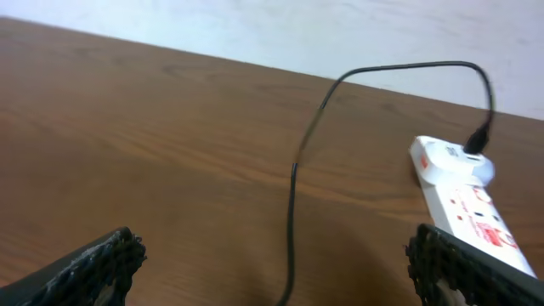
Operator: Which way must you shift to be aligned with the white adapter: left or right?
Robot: right
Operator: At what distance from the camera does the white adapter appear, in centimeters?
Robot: 29.3 cm
